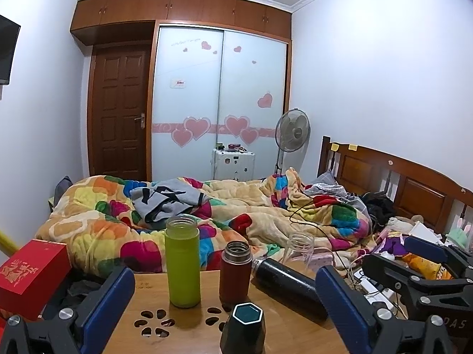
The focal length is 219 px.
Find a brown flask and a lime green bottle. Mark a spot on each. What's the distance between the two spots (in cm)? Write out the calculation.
Brown flask: at (235, 272), depth ≈ 38.9 cm
Lime green bottle: at (183, 261), depth ≈ 36.1 cm
Offset in the image plane ≈ 9.5 cm
Depth offset = 38.9 - 36.1 = 2.8 cm
Total distance = √(offset in the image plane² + depth offset²) = √(9.5² + 2.8²) = 9.9 cm
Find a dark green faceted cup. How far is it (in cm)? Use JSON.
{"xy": [243, 332], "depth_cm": 27.2}
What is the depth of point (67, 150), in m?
1.986
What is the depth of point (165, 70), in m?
1.900
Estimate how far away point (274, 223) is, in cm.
86.4
